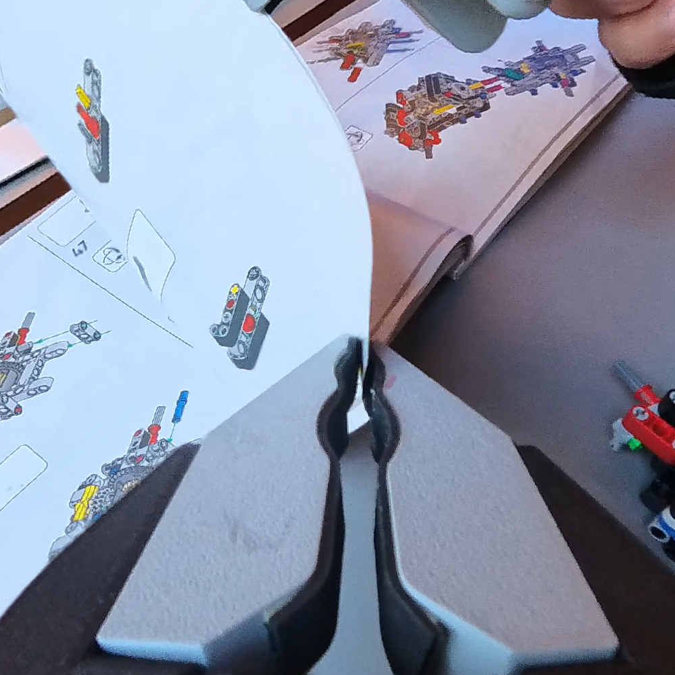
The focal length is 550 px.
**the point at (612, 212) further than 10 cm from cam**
Yep

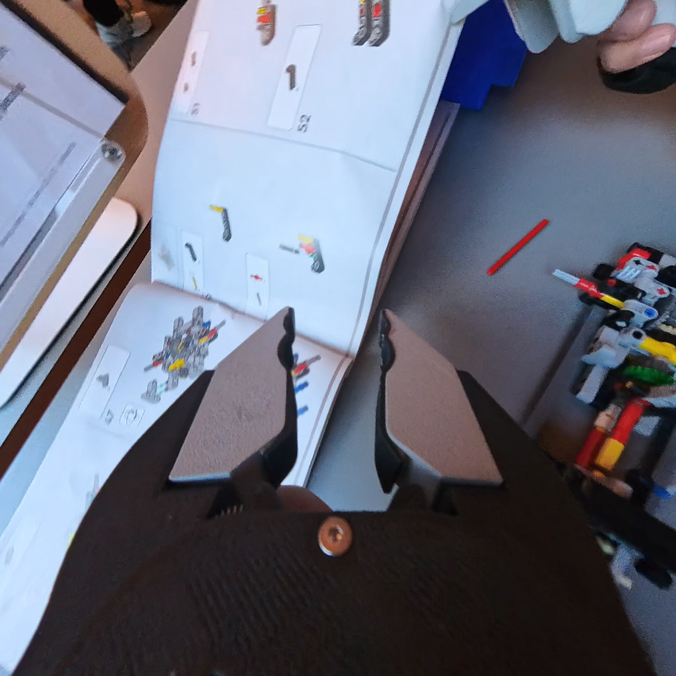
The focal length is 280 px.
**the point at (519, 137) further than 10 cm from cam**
Yep

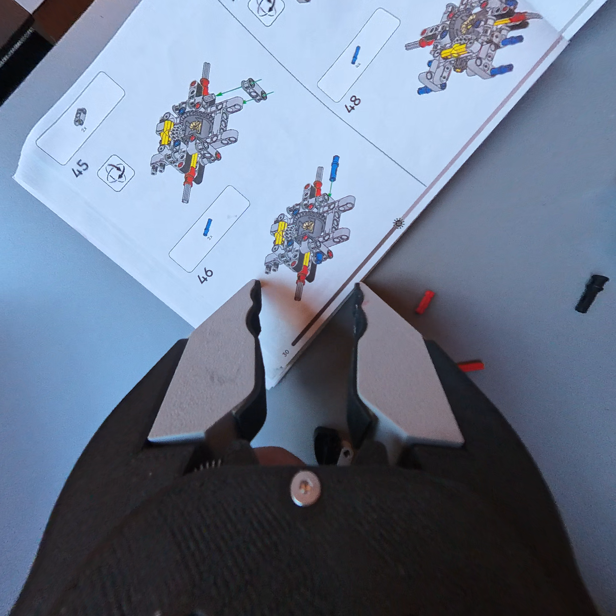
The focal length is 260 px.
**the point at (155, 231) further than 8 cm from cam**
Yep

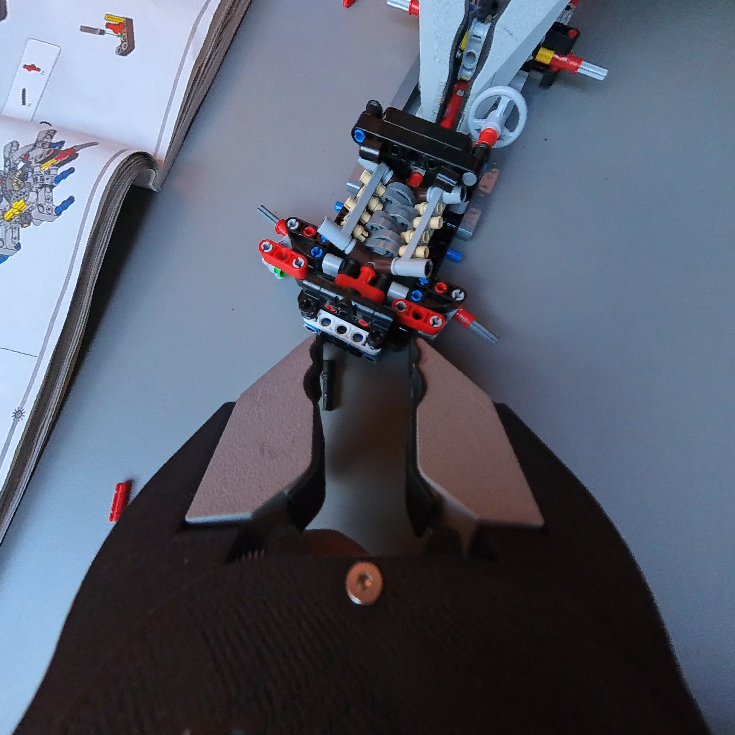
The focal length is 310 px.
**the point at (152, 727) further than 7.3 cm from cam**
Nope

